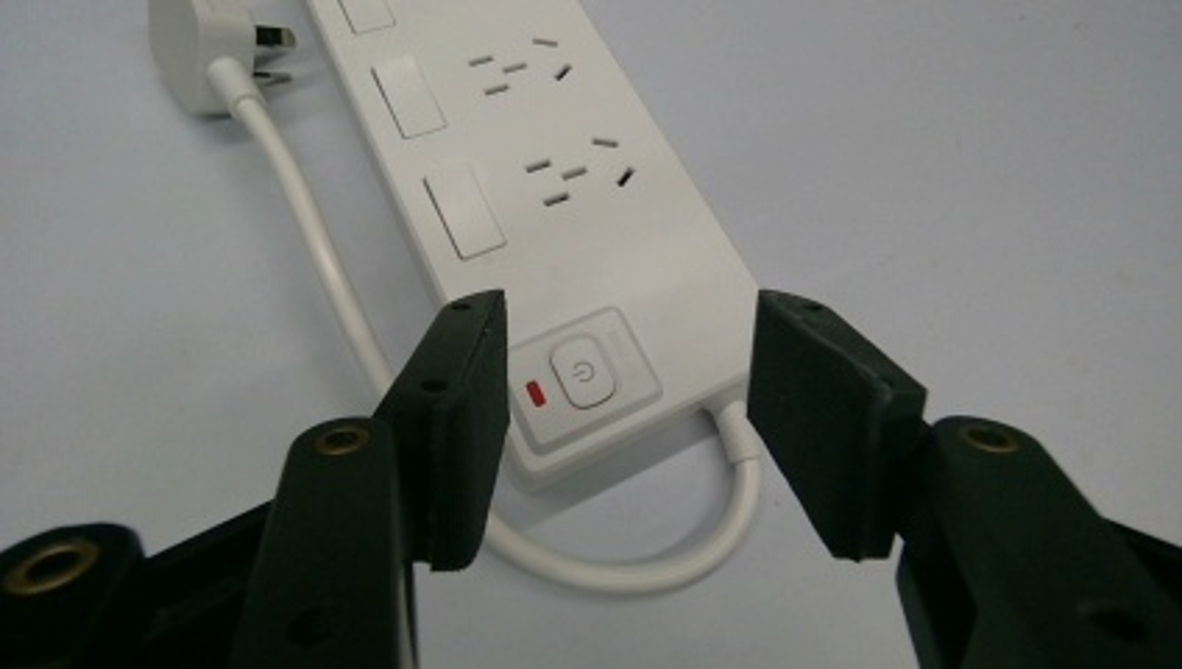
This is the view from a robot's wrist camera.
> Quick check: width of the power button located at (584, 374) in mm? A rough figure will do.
14 mm
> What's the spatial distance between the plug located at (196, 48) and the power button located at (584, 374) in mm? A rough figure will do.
149 mm
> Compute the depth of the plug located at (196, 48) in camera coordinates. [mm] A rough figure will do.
176 mm
